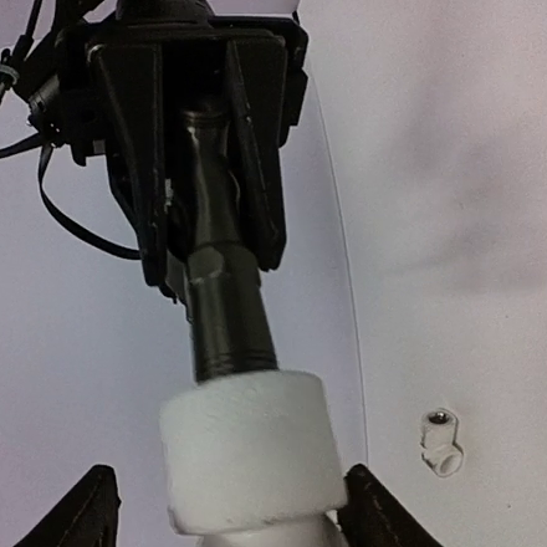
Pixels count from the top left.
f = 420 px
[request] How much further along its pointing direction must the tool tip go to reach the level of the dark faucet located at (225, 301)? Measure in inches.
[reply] Counting only the direction the gripper points, the dark faucet located at (225, 301) is ahead of the jaw tips by 0.8 in.
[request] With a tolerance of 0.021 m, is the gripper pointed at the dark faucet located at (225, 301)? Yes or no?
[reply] No.
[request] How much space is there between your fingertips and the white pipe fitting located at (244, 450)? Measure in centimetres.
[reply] From the fingertips, the distance to the white pipe fitting located at (244, 450) comes to 2.8 cm.
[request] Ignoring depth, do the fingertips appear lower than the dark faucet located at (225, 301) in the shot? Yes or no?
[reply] Yes.
